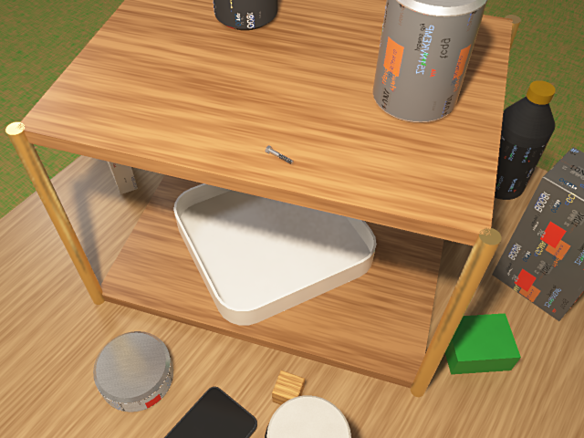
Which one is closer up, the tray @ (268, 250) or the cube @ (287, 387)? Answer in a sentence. Out of the tray @ (268, 250) and the cube @ (287, 387), closest to the camera is the cube.
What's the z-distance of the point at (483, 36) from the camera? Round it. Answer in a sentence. The point at (483, 36) lies at roughly 0.58 m from the camera.
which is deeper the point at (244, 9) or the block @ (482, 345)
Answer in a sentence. From the camera's viewpoint, the farther of the point at (244, 9) and the block @ (482, 345) is the block @ (482, 345).
